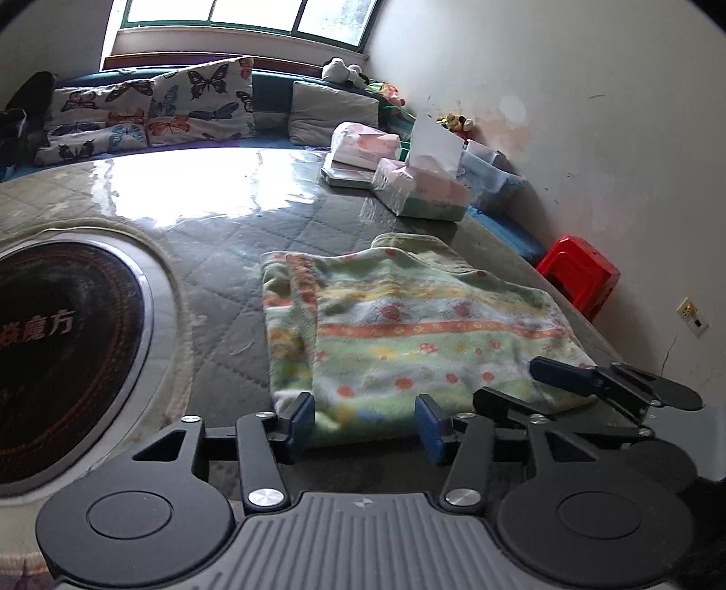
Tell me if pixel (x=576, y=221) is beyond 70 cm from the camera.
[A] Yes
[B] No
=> [A] Yes
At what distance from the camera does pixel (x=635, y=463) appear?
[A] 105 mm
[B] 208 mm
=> [A] 105 mm
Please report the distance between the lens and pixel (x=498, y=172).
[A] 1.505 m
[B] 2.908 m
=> [A] 1.505 m
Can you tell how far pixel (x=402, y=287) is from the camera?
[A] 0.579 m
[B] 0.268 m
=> [B] 0.268 m
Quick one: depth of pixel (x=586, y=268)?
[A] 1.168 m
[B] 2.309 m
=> [A] 1.168 m
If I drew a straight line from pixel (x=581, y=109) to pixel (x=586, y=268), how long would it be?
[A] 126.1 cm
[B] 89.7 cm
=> [B] 89.7 cm
